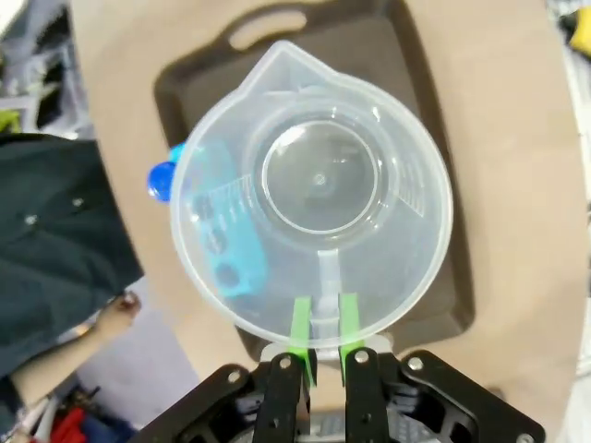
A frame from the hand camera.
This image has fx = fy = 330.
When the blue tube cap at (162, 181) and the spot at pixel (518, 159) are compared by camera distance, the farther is the spot at pixel (518, 159).
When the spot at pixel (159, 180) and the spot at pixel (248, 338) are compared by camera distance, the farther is the spot at pixel (248, 338).
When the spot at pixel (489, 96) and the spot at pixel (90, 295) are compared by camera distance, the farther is the spot at pixel (90, 295).
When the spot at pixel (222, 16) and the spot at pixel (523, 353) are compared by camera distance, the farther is the spot at pixel (523, 353).
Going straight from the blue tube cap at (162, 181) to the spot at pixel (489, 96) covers 33.4 cm.
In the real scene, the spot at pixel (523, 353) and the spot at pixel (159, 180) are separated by 49.7 cm, point to point.
